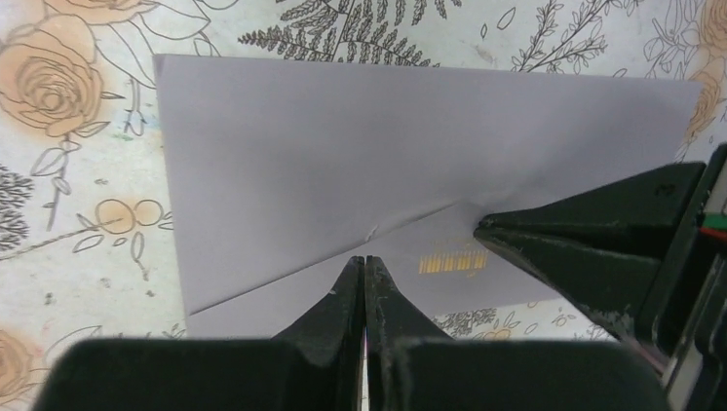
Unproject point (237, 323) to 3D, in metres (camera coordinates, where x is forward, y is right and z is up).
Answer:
(0.169, -0.051, -0.048)

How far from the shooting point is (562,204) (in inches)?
5.79

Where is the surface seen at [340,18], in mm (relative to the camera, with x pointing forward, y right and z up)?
(133, -7, 59)

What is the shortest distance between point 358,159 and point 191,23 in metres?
0.07

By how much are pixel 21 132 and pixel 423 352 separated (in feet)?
0.46

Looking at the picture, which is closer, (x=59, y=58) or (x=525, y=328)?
(x=59, y=58)

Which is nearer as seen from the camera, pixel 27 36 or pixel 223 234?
pixel 27 36

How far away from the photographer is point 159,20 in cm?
12.0

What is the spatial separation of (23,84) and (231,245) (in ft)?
0.25

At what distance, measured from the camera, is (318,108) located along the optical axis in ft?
0.47

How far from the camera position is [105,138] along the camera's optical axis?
129mm

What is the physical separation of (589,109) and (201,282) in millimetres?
169

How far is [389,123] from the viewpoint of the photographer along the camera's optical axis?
0.498ft

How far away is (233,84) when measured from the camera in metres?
0.13

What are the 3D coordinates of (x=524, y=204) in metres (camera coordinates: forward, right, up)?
(0.184, 0.071, 0.001)

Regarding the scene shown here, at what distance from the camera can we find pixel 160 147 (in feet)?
0.44

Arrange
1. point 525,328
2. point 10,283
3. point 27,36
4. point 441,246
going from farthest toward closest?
point 525,328 > point 441,246 > point 10,283 > point 27,36

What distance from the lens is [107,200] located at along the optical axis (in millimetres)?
136

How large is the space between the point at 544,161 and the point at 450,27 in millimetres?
71

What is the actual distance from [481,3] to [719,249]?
0.333 ft

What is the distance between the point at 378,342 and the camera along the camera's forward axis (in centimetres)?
7.5

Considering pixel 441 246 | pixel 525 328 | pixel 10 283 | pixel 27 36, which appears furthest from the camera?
pixel 525 328
